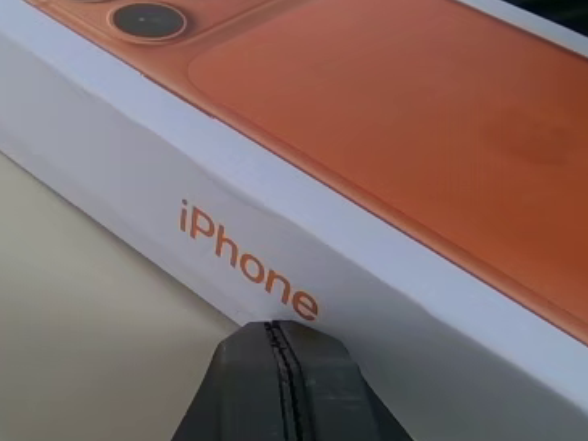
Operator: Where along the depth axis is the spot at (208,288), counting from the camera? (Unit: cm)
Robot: It's about 11.1 centimeters away.
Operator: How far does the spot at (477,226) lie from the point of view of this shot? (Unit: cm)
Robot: The depth is 9.4 centimeters.
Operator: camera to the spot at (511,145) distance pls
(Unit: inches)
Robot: 4.4 inches from the camera.
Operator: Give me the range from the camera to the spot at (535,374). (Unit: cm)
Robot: The spot at (535,374) sits about 7.8 centimeters away.
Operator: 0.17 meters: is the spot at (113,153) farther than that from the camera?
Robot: nope
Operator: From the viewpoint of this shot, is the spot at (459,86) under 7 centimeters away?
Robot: nope
